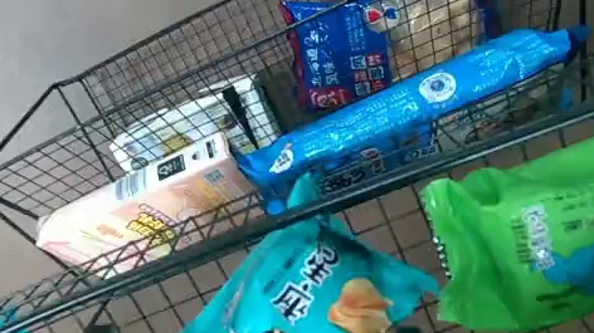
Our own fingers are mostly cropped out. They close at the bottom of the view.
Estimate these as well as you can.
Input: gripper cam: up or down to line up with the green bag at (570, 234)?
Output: Up
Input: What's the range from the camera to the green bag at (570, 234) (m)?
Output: Approx. 0.128 m
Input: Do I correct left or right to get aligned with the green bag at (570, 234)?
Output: Right
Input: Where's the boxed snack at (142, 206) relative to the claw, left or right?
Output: Left
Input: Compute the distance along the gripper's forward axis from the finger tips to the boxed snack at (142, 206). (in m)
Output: Approx. 0.180 m
